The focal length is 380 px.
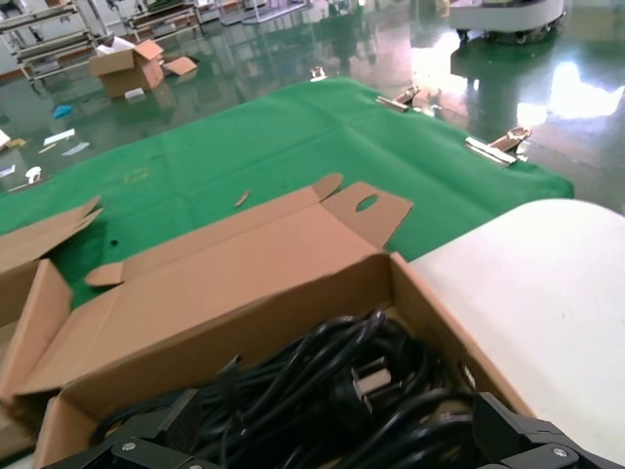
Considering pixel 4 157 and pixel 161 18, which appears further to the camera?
pixel 161 18

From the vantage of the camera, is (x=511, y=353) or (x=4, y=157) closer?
(x=511, y=353)

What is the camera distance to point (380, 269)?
284mm

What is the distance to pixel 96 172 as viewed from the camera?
2.227 ft

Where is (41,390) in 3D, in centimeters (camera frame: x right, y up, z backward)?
(-18.6, -10.5, -25.8)

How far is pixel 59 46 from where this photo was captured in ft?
18.006

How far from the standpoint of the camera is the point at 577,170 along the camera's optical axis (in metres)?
1.675

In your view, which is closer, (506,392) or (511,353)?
(506,392)

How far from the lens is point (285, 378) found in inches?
8.71

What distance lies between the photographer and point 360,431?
20.8cm

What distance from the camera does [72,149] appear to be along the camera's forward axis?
312.0cm

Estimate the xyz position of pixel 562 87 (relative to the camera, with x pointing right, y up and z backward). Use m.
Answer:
(1.503, 0.905, -2.288)

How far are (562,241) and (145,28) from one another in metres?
7.039

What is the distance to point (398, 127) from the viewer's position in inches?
21.86

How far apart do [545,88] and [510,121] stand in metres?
0.479

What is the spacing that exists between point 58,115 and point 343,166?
15.070 ft

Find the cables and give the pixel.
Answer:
[322,391]

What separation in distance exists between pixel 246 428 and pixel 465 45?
3.725m
